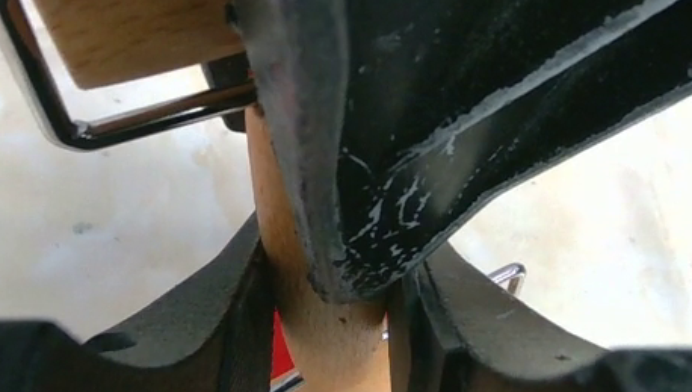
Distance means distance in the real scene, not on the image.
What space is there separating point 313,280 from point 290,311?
0.029m

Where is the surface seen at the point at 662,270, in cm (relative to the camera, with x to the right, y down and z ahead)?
(11.9, 2.7, 24.9)

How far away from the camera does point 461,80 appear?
0.065m

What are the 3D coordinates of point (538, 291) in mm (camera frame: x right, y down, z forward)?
(68, 33, 237)

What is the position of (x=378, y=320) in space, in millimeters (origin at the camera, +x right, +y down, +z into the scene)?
(6, 23, 126)

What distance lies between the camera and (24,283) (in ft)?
0.665

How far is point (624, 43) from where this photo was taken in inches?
2.82

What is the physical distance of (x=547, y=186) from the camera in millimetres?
248

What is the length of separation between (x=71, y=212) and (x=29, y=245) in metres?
0.016

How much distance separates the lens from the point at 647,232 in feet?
0.826

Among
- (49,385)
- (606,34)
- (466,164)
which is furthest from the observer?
(466,164)

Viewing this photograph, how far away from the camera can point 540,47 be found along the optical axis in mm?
60

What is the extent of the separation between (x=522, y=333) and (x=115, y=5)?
0.198ft

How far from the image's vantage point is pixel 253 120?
8.4 centimetres

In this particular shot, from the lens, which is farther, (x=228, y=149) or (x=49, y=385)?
(x=228, y=149)

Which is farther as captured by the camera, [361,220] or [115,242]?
[115,242]

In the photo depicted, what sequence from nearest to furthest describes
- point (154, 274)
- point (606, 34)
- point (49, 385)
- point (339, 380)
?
point (49, 385)
point (606, 34)
point (339, 380)
point (154, 274)

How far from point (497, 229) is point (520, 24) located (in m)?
0.185

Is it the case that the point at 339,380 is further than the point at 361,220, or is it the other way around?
the point at 339,380

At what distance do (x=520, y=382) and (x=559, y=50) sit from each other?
0.099 feet

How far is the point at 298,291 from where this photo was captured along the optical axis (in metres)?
0.114

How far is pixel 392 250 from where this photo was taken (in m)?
0.089

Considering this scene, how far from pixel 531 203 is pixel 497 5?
194mm
